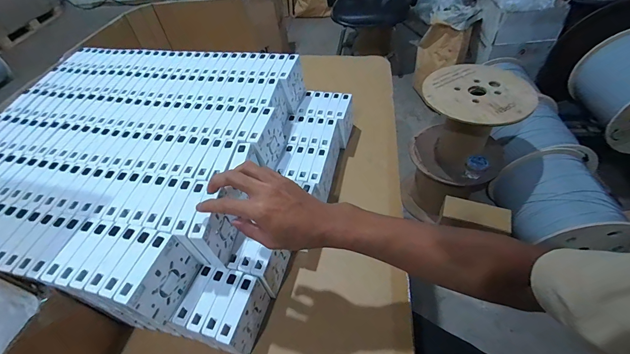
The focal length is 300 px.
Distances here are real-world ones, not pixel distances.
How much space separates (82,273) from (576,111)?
2086 millimetres

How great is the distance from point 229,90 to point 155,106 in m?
0.138

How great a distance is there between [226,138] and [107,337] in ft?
1.195

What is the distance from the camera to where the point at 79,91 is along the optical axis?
0.606m

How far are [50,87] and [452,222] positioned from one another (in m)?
1.169

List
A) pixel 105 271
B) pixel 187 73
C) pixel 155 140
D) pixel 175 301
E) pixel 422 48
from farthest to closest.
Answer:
pixel 422 48, pixel 187 73, pixel 155 140, pixel 175 301, pixel 105 271

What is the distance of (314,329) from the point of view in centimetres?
44.4

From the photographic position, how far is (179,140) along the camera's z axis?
0.487m

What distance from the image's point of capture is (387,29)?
1.831 meters

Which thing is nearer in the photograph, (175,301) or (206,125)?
(175,301)

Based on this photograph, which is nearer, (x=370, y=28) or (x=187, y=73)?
(x=187, y=73)

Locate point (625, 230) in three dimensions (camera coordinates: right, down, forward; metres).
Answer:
(0.959, 0.164, 0.954)

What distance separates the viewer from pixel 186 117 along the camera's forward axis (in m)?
0.528

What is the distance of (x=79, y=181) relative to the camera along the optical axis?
0.446m

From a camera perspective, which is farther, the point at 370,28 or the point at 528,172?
the point at 370,28

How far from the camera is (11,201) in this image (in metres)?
0.426

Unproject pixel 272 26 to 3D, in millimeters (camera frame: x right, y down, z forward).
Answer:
(-270, -963, 1938)

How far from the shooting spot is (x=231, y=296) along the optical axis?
1.313 feet

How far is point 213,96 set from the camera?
1.834ft

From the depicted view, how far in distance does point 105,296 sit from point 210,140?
0.251m

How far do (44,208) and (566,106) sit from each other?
6.964 feet

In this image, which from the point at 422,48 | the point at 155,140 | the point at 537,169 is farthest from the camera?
the point at 422,48

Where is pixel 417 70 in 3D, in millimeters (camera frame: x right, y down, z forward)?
(617, -641, 1839)
